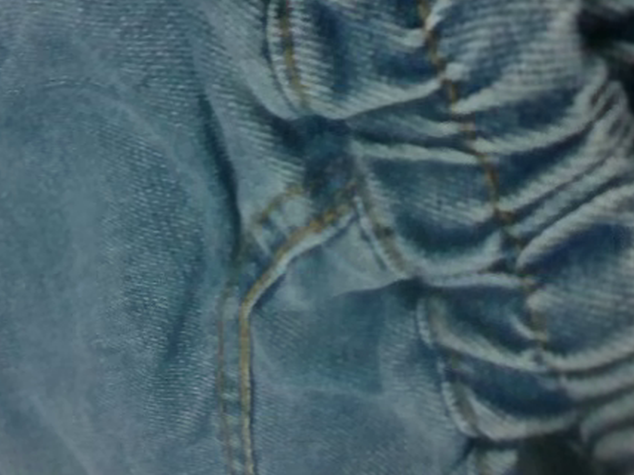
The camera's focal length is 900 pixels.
Compute the norm of the vector from pixel (529, 255) to pixel (495, 28).
(A) 6 centimeters (B) 3 centimeters
(B)
Camera distance of pixel (574, 253)?
(A) 19 centimeters (B) 12 centimeters (C) 7 centimeters (D) 33 centimeters
(B)
Distance, pixel (470, 311) to pixel (574, 253)?
(A) 2 centimeters (B) 1 centimeter
(A)
